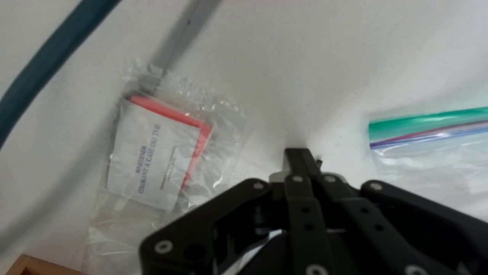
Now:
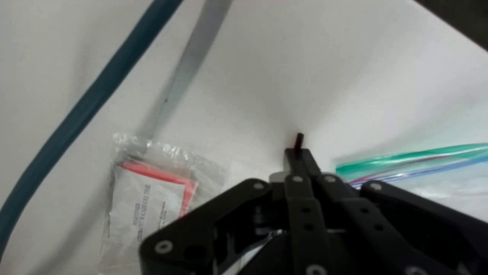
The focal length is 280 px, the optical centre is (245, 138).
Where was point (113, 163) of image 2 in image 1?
[120, 95]
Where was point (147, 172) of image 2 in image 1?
[159, 109]
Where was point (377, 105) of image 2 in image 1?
[426, 51]
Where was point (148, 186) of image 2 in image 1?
[158, 126]
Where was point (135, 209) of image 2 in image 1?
[140, 154]
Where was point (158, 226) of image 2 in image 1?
[164, 176]
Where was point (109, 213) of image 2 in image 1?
[109, 156]
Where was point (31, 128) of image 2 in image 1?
[25, 42]
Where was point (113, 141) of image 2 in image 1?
[123, 67]
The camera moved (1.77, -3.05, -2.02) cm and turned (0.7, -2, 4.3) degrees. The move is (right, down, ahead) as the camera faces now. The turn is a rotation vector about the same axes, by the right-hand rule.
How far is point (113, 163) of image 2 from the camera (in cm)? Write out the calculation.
Match in image 1: (120, 95)
Lens distortion: small
Corrected for the turn = (120, 95) rotated by (-0.7, 2, -4.3) degrees = (129, 108)
Disparity in y = 108 - 163 = -55 px
Pixels from centre = 108 - 138 = -30 px
Depth = (focal length · move down - pixels from centre · move ahead) / disparity = (280 · (-3.05) - (-30) · (-2.02)) / (-55) = (-854 - 60.6) / (-55) = -914.6 / (-55) = 16.6 cm
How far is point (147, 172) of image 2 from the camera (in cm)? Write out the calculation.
Match in image 1: (159, 109)
Lens distortion: small
Corrected for the turn = (159, 109) rotated by (-0.7, 2, -4.3) degrees = (168, 119)
Disparity in y = 119 - 172 = -53 px
Pixels from centre = 119 - 138 = -19 px
Depth = (focal length · move down - pixels from centre · move ahead) / disparity = (280 · (-3.05) - (-19) · (-2.02)) / (-53) = (-854 - 38.38) / (-53) = -892.38 / (-53) = 16.8 cm
